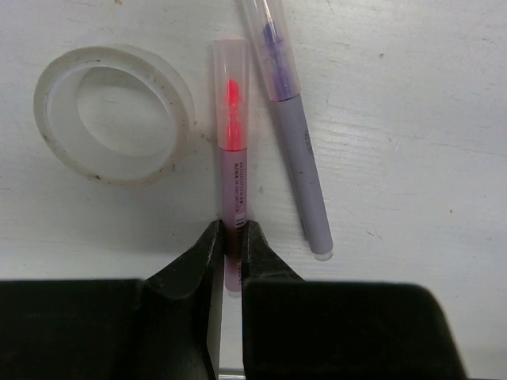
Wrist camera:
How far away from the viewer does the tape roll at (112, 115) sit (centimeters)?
12.3 centimeters.
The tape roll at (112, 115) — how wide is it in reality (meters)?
0.059 meters.
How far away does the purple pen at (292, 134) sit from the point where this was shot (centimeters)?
12.5 centimeters.
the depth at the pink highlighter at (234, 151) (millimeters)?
124 millimeters.
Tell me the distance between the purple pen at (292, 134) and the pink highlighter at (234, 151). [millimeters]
24 millimeters.
